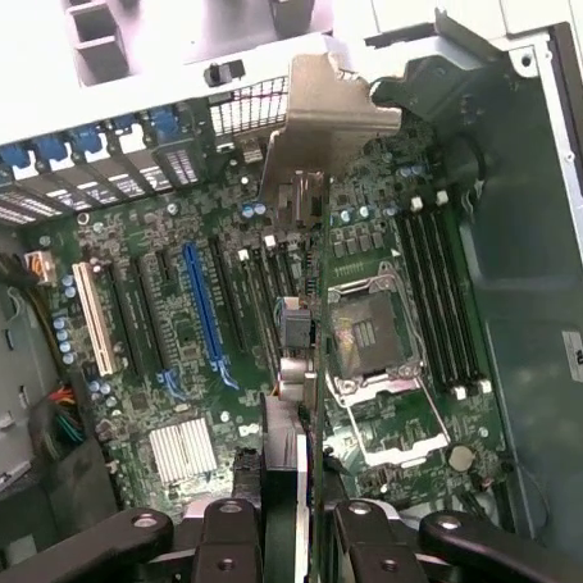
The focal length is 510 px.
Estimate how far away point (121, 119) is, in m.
0.27
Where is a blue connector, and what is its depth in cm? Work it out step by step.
Location: (218, 361)
Edges: (184, 245), (227, 385)
Size in the image = √((227 - 184)² + (385 - 245)²) = 146 px
Physical size ≈ 10.9 cm
Distance = focal length · physical size / size in the image = 510 · 10.9 / 146 = 38.1 cm
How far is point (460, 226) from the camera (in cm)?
38.9
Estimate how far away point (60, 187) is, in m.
0.31
